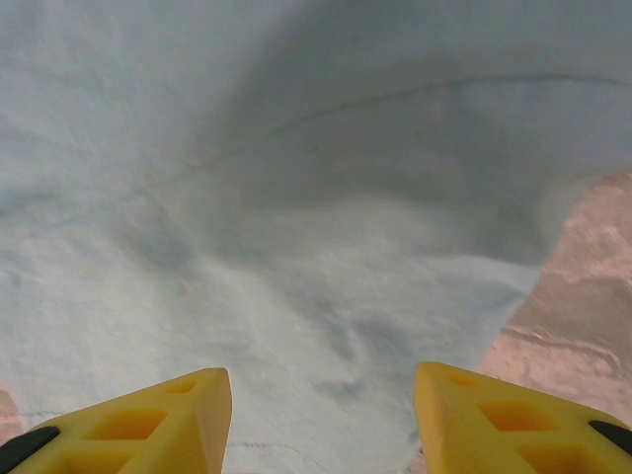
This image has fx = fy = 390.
The distance from the camera to point (x=458, y=370) is 8.4 cm.
Checking point (x=520, y=304) against point (x=197, y=149), the farther from the camera turns out to be point (x=520, y=304).
Ranking point (x=265, y=393) and point (x=288, y=207) by depth, the farther comes out as point (x=265, y=393).
Straight-line distance, point (x=520, y=304) to point (x=288, y=207): 8.6 cm.
Judging by eye, point (x=329, y=257) is 12.3 cm from the camera.
